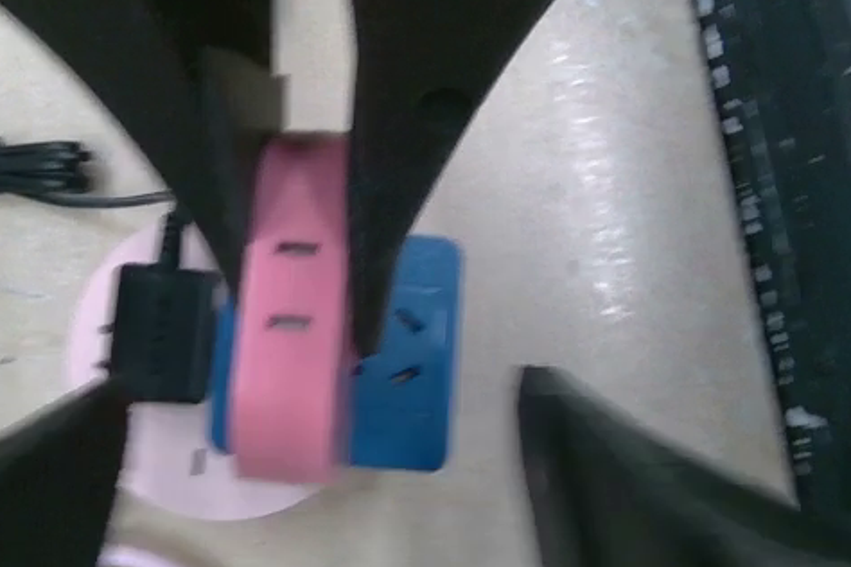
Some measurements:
shallower of the pink block @ (x=291, y=365) and the blue socket block @ (x=403, y=386)	the pink block
the pink block @ (x=291, y=365) real-world length	6 centimetres
estimated width of the pink block @ (x=291, y=365)	2 centimetres
